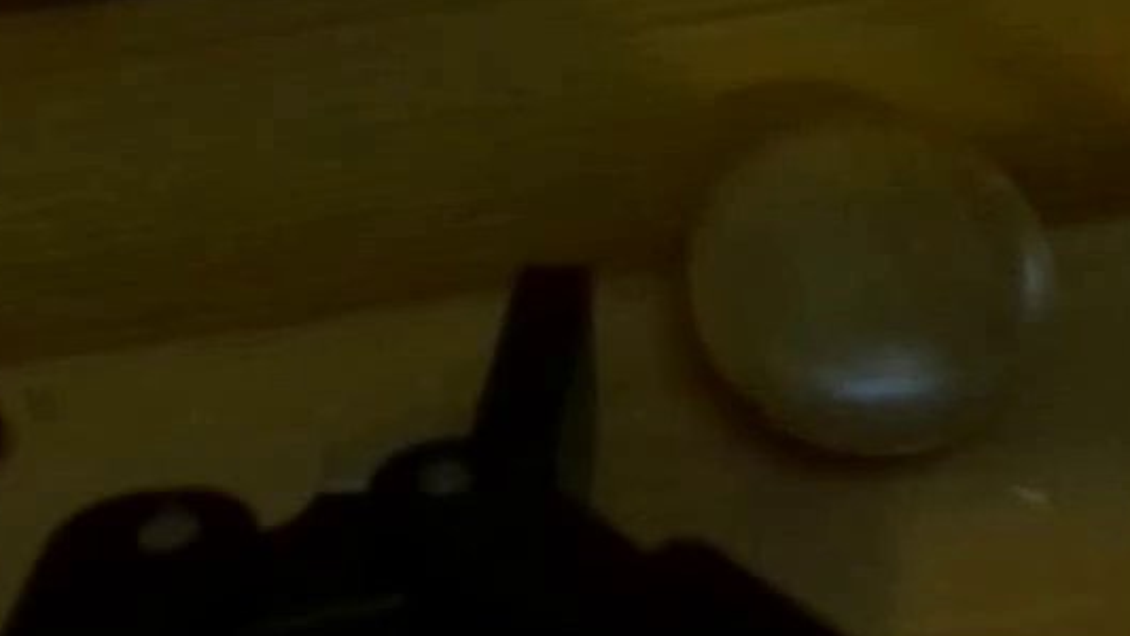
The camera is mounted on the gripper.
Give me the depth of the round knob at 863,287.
approximately 7 in
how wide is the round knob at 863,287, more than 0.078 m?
no
